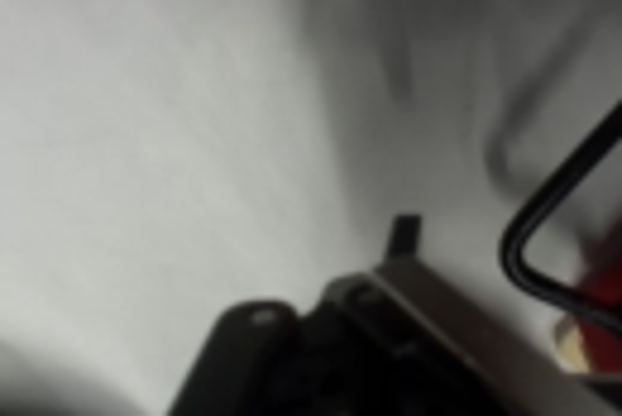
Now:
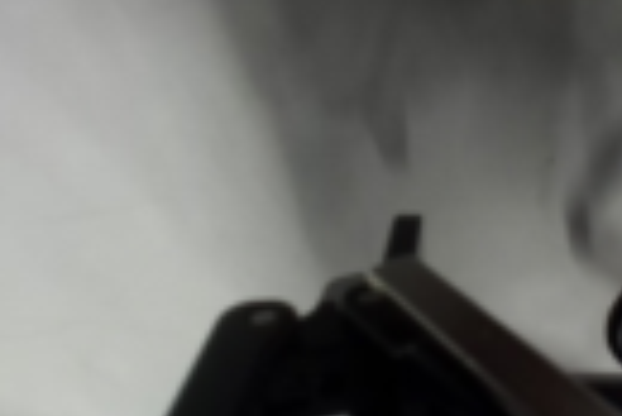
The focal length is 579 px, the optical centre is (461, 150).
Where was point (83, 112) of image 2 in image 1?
[47, 49]
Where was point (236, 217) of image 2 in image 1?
[184, 148]
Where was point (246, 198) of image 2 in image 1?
[192, 131]
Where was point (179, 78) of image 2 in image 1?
[130, 21]
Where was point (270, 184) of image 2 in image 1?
[213, 118]
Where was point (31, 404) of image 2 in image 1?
[9, 309]
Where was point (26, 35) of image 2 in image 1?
out of view
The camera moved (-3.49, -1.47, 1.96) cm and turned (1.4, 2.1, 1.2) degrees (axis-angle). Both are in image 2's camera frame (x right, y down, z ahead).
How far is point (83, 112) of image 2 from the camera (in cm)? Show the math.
In image 1: (47, 49)
Lens distortion: small
Without the rotation = (47, 49) rotated by (-1.4, -2.1, -1.2) degrees = (14, 70)
Parallax in x = 14 - 83 = -69 px
Pixels from centre = 14 - 461 = -447 px
Depth = (focal length * move right - pixels from centre * move ahead) / parallax = (579 * (-3.49) - (-447) * 1.96) / (-69) = (-2020.71 - (-876.12)) / (-69) = -1144.59 / (-69) = 16.6 cm
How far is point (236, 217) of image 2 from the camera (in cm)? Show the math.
In image 1: (184, 148)
Lens distortion: small
Without the rotation = (184, 148) rotated by (-1.4, -2.1, -1.2) degrees = (158, 168)
Parallax in x = 158 - 236 = -78 px
Pixels from centre = 158 - 461 = -303 px
Depth = (focal length * move right - pixels from centre * move ahead) / parallax = (579 * (-3.49) - (-303) * 1.96) / (-78) = (-2020.71 - (-593.88)) / (-78) = -1426.83 / (-78) = 18.3 cm
